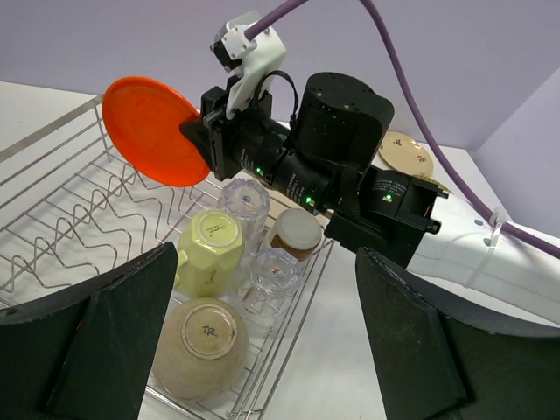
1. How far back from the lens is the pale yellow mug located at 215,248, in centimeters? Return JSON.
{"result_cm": 37.6}
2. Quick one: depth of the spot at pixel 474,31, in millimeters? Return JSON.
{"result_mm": 672}
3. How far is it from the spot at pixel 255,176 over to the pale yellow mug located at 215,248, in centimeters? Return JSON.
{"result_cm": 9.7}
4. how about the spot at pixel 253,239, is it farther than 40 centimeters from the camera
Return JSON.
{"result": true}
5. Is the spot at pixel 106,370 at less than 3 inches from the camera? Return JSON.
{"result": false}
